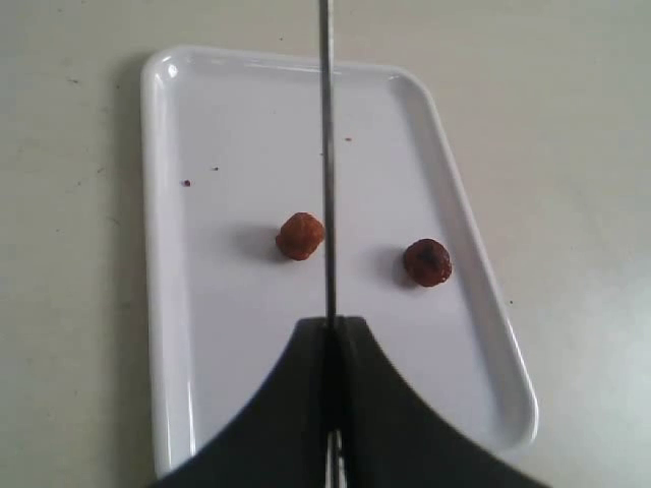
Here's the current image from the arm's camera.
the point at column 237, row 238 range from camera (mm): 269
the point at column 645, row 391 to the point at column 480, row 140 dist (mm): 193
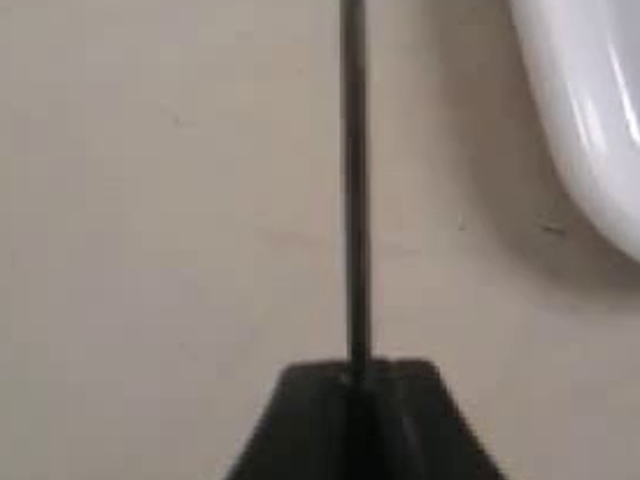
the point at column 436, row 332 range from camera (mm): 204
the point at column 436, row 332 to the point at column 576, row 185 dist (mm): 36
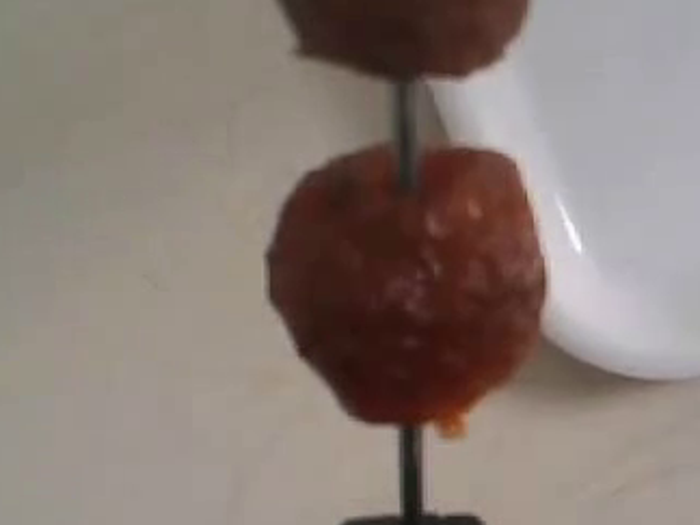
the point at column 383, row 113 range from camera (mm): 212
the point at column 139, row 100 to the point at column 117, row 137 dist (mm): 8
